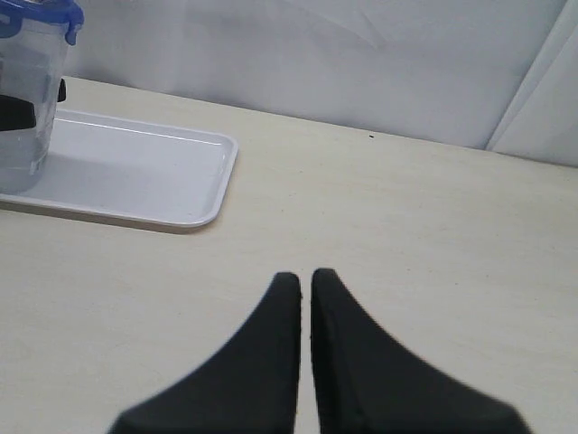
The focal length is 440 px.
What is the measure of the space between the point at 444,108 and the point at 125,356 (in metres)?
0.55

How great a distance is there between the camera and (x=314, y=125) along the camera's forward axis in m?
0.69

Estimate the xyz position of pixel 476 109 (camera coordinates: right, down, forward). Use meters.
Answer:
(0.277, -0.130, 0.661)

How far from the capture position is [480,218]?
53.3 cm

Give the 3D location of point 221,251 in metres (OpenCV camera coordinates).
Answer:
(-0.062, 0.050, 0.413)

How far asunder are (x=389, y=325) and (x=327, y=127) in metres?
0.39

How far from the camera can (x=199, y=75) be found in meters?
0.69

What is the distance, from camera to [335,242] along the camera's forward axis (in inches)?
17.76

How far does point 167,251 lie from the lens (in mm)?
402

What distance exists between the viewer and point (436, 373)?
0.07m

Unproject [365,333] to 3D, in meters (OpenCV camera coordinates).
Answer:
(0.014, 0.025, 0.082)

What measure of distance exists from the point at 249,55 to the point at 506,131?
0.40m

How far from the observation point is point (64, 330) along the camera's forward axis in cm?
32.0

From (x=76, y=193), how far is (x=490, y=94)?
0.56m

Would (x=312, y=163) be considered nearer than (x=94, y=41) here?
Yes

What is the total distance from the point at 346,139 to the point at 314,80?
10.2 centimetres

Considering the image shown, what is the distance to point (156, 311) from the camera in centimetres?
34.6

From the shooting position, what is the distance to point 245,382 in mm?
65

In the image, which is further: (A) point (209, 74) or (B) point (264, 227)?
(A) point (209, 74)

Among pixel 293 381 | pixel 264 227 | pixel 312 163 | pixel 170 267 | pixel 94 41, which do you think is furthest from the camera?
pixel 94 41

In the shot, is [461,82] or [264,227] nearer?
[264,227]

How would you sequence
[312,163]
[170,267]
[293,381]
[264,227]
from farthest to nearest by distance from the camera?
[312,163], [264,227], [170,267], [293,381]

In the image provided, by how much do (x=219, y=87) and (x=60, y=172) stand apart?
0.30 meters
